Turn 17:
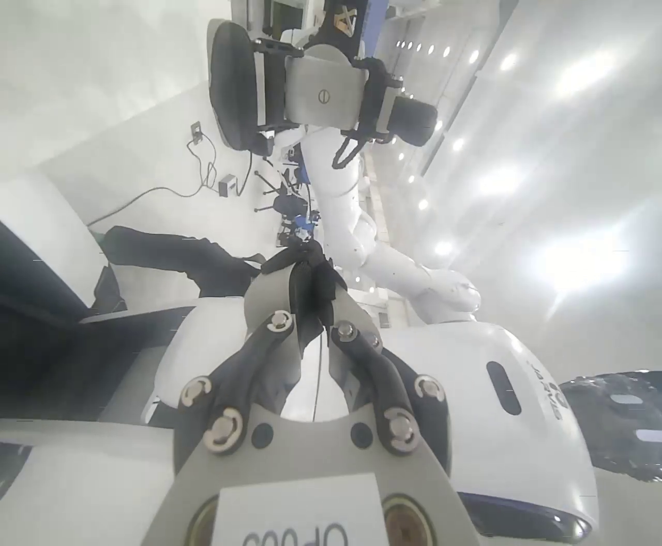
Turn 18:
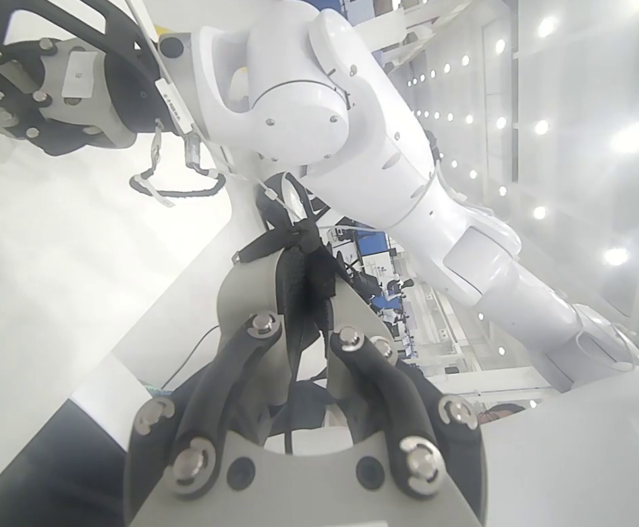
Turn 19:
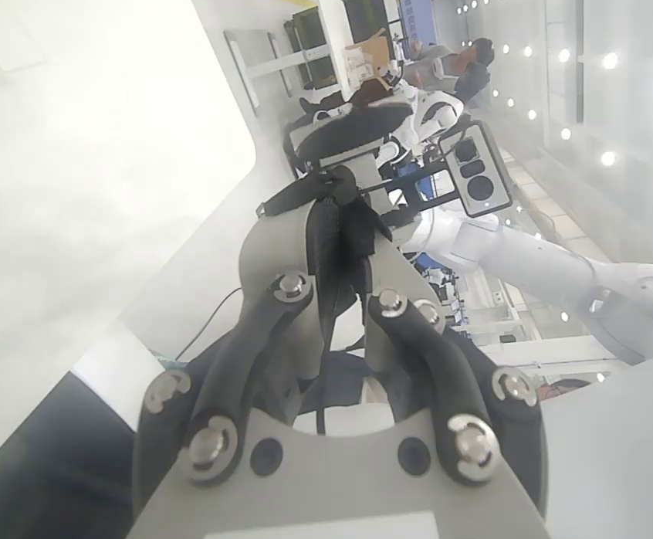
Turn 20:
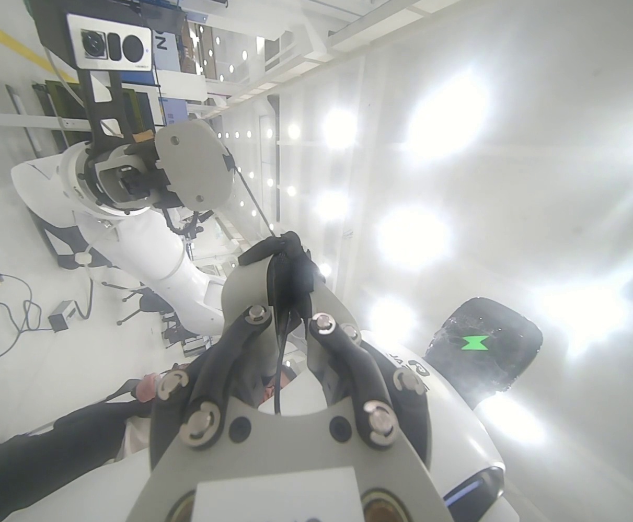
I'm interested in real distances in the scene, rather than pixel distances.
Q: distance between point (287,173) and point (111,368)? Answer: around 5.31 meters
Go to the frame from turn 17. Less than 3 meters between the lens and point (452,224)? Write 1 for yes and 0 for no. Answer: 0
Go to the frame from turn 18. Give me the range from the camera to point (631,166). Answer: around 3.80 meters
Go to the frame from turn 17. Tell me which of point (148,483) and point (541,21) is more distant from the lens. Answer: point (541,21)
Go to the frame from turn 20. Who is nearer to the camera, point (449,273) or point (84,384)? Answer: point (84,384)
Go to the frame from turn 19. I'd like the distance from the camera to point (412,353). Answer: around 0.08 meters
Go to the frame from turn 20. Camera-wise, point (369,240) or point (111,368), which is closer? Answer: point (111,368)
